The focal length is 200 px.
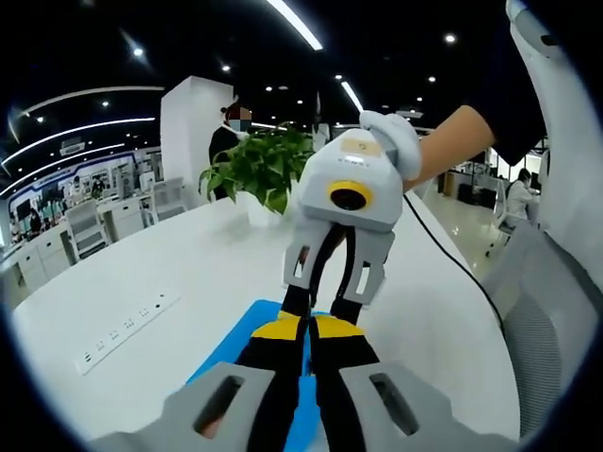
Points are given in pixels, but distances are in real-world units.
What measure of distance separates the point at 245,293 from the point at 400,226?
53.4 cm

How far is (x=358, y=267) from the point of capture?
149 mm

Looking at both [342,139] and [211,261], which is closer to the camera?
[342,139]

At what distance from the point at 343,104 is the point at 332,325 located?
574.8 centimetres

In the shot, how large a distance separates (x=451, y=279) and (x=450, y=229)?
315.9 centimetres

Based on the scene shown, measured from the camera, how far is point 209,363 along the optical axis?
150mm

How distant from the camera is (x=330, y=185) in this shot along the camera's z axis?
11.9cm

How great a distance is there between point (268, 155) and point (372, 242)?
1.499 feet

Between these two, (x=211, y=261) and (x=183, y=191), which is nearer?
(x=211, y=261)

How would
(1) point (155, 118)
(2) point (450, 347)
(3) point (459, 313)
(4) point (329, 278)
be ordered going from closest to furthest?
(2) point (450, 347) → (3) point (459, 313) → (4) point (329, 278) → (1) point (155, 118)

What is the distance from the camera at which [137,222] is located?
5.828ft

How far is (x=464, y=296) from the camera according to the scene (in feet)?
0.883

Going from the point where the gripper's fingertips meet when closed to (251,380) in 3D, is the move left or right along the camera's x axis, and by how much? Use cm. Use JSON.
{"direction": "left", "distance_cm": 2.1}

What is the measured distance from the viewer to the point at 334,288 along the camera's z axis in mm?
347

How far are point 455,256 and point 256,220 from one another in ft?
2.045

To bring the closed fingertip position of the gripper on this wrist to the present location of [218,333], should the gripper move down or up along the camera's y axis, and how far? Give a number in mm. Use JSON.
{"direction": "down", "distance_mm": 100}

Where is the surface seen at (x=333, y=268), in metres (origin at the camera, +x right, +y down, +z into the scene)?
(0.058, 0.089, 0.412)

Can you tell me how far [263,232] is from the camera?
24.57 inches

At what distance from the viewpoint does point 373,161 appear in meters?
0.108

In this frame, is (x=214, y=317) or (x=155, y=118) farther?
(x=155, y=118)

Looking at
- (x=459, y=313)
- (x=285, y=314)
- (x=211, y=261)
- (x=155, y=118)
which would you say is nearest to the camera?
(x=285, y=314)

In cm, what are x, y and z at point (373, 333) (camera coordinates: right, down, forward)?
(9.6, 15.1, 23.9)

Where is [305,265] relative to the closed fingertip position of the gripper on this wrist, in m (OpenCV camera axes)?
(-0.003, -0.028, 0.040)

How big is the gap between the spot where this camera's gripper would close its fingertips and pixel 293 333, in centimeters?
2.8

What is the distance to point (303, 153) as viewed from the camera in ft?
1.963

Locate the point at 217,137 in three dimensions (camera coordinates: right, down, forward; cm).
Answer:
(-68.8, -69.9, 132.8)
